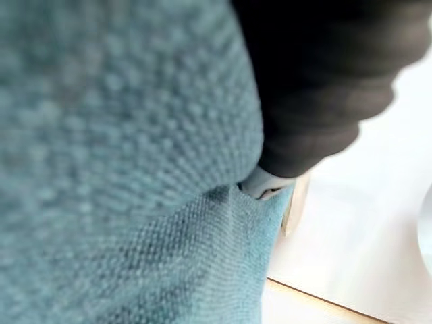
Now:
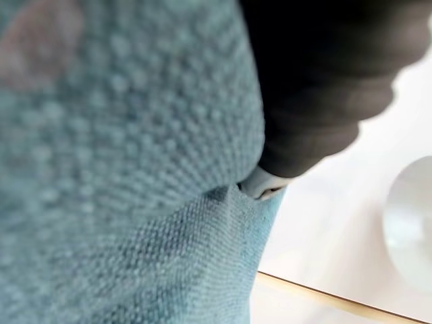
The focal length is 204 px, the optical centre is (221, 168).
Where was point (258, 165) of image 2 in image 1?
on the gripper
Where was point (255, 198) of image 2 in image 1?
on the gripper
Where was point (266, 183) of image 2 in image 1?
on the gripper
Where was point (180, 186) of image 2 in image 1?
moved
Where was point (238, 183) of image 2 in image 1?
on the gripper
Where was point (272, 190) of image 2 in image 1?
on the gripper
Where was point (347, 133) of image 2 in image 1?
on the gripper
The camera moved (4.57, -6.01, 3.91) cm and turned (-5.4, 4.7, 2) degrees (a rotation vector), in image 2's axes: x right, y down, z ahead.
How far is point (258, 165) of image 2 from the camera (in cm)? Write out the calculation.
In image 1: it moves with the camera, so can't triangulate
Depth ≈ 7.9 cm
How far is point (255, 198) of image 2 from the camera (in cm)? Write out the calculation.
In image 1: it moves with the camera, so can't triangulate
Depth ≈ 9.9 cm
